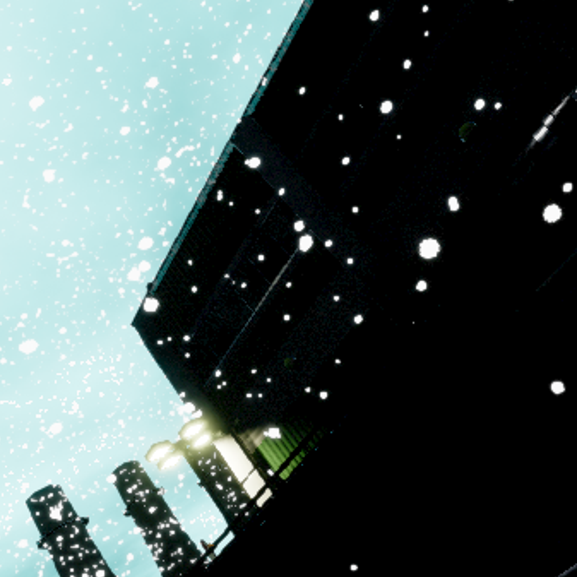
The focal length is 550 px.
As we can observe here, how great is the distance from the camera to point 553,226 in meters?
11.7

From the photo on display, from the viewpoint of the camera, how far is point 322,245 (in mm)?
15817

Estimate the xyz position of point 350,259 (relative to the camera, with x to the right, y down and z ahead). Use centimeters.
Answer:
(167, -72, 1446)

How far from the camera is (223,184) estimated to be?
1833 centimetres

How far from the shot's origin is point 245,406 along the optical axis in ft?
58.8

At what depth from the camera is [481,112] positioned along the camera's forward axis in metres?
12.8

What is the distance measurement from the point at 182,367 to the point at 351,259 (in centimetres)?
822

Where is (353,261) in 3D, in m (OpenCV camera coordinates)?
(1.81, -0.70, 14.89)

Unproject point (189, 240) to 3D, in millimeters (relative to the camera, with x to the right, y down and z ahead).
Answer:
(-3285, -1541, 19468)

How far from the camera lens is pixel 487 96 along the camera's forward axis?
1275 centimetres

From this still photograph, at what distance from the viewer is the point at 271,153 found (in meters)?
16.7

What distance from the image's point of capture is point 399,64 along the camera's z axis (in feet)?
47.1

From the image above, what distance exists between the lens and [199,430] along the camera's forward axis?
18.5m
